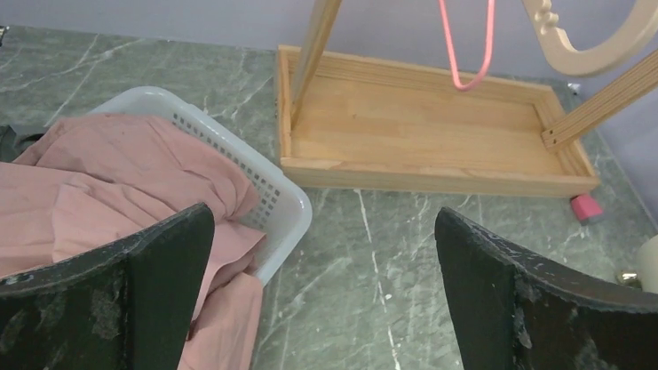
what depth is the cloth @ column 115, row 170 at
0.360m.
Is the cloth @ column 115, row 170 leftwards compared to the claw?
Yes.
